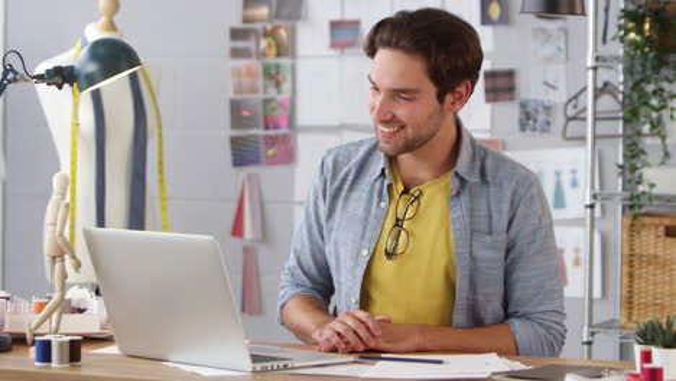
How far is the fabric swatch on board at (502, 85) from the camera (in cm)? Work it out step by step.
Endpoints: (500, 69), (500, 102)
Actual size ≈ 12.4 cm
Size in pixels = 102 - 69 = 33 px
Focal length ≈ 1090 px
Distance = focal length × actual size / size in pixels = 1090 × 12.4 / 33 = 409.6 cm
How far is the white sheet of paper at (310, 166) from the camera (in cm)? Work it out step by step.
Endpoints: (306, 133), (302, 201)
Actual size ≈ 27.5 cm
Size in pixels = √((306 - 302)² + (201 - 133)²) = 68 px
Distance = focal length × actual size / size in pixels = 1090 × 27.5 / 68 = 440.8 cm
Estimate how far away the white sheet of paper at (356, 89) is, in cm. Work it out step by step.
Endpoints: (353, 56), (355, 123)
Actual size ≈ 26.8 cm
Size in pixels = √((355 - 353)² + (123 - 56)²) = 67 px
Distance = focal length × actual size / size in pixels = 1090 × 26.8 / 67 = 436.0 cm
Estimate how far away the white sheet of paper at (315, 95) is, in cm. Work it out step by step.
Endpoints: (318, 57), (318, 125)
Actual size ≈ 27.1 cm
Size in pixels = 125 - 57 = 68 px
Distance = focal length × actual size / size in pixels = 1090 × 27.1 / 68 = 434.4 cm
